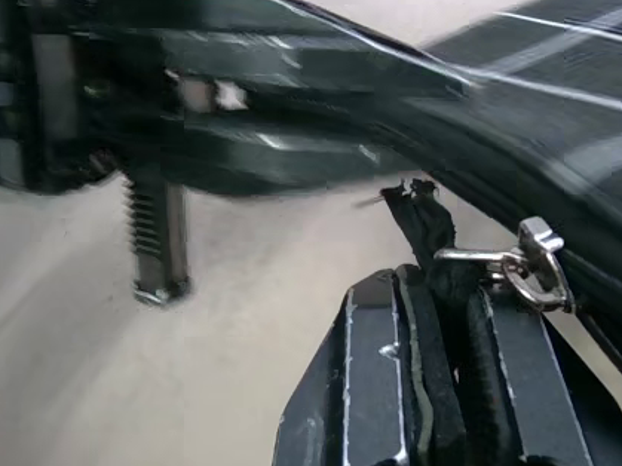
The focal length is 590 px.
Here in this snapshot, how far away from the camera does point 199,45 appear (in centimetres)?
10.2

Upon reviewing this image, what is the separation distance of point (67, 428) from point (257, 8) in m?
0.23

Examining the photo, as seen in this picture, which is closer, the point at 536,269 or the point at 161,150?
the point at 536,269

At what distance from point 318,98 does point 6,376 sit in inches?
10.66

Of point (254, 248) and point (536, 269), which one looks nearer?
point (536, 269)

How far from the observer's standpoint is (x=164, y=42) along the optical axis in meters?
0.11

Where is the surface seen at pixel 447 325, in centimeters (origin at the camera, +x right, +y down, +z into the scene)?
(1.8, 1.2, 7.8)

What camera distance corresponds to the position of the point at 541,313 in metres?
0.07

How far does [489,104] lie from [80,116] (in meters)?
0.08

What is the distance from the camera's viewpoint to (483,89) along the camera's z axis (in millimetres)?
95

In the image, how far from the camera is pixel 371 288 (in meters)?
0.08

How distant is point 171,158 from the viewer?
115 mm

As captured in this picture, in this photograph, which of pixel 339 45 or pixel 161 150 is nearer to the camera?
pixel 339 45

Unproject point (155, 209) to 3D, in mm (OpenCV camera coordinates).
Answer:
(-36, -5, 140)

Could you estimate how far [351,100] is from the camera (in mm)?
93

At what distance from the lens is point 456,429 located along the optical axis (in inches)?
2.43

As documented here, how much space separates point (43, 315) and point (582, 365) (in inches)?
11.50
